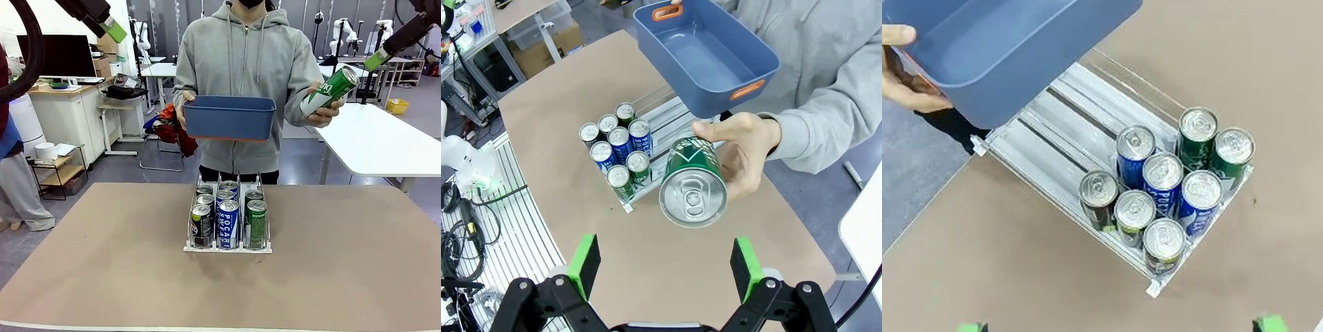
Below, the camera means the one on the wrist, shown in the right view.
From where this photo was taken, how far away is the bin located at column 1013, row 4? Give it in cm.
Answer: 59.2
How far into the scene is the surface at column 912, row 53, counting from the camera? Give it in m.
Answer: 0.557
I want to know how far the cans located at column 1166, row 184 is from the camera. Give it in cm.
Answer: 59.9
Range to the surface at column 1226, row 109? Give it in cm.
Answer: 78.9
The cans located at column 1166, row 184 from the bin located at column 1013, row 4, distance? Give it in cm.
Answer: 29.8
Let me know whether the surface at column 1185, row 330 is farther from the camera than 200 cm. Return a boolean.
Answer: false
